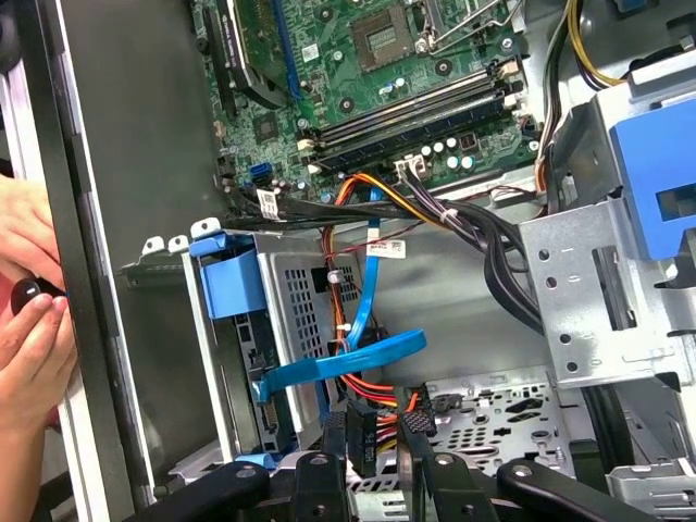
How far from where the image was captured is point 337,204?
272 mm

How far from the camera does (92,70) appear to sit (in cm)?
24.4

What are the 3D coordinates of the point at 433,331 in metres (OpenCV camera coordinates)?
(0.068, 0.050, 0.332)

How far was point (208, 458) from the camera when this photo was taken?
9.38 inches

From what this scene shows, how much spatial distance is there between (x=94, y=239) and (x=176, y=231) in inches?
2.92

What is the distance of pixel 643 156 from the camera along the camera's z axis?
135mm

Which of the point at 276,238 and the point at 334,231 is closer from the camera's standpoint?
the point at 276,238

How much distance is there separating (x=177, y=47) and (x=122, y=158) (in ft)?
0.499

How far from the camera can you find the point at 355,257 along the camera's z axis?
318 mm

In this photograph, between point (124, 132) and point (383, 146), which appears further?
point (383, 146)

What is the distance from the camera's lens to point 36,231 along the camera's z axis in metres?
0.427

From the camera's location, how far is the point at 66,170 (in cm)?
22.0

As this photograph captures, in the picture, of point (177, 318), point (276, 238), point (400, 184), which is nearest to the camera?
point (276, 238)

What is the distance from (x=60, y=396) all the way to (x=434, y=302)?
406mm

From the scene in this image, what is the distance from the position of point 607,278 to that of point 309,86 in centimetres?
26.9

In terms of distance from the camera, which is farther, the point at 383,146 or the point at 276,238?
the point at 383,146

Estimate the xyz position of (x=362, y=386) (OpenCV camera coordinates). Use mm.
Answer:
(10, 68, 243)

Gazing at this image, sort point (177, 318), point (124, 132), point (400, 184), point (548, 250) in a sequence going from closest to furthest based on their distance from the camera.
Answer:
point (548, 250) → point (124, 132) → point (177, 318) → point (400, 184)

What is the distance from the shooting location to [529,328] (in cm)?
30.6

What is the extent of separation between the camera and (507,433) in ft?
0.746

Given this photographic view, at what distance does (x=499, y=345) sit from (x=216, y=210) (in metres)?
0.242

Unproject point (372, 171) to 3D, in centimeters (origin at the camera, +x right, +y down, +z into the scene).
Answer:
(1.8, -6.4, 29.1)

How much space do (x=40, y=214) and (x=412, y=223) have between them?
1.270 feet
